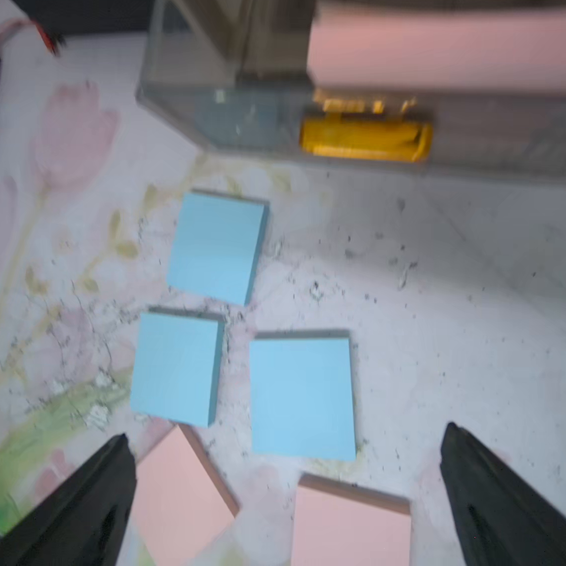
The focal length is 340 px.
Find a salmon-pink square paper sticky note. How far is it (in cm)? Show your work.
Position in the image: (351, 525)
Endpoints: (294, 520), (410, 524)
Span in pixels = √((410 - 294)² + (524 - 520)²) = 116 px
Actual span ≈ 7.7 cm
Depth = focal length · actual span / span in pixels = 340 · 7.7 / 116 = 22.6 cm
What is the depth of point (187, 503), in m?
0.259
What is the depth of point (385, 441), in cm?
23.3
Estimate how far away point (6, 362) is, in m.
0.342
